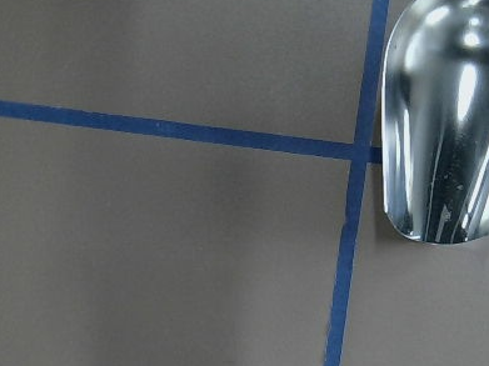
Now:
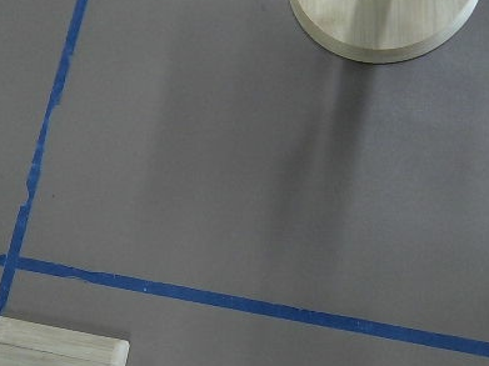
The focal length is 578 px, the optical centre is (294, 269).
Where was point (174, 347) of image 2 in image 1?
out of view
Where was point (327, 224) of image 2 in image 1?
[116, 9]
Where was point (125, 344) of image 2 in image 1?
out of view
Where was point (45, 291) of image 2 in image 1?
out of view
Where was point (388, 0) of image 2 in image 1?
out of view
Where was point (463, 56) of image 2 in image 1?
out of view
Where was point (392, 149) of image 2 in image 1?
out of view
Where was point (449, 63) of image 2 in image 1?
out of view
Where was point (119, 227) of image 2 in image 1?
out of view
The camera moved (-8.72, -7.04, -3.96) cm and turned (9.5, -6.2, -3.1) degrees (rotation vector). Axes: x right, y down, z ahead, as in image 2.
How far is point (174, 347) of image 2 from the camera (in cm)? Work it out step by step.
Same point in image 1: out of view, so can't triangulate
Depth ~ 42.9 cm
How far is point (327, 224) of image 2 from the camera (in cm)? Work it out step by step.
Same point in image 1: (116, 9)
Lens distortion: small
Without the rotation = (116, 9) rotated by (-9.5, 6.2, 3.1) degrees = (201, 115)
Disparity in x = 201 - 327 = -126 px
Pixels from centre = 201 - 294 = -93 px
Depth = (focal length * move right - pixels from centre * move ahead) / disparity = (578 * (-8.72) - (-93) * (-3.96)) / (-126) = (-5040.16 - 368.28) / (-126) = -5408.44 / (-126) = 42.9 cm
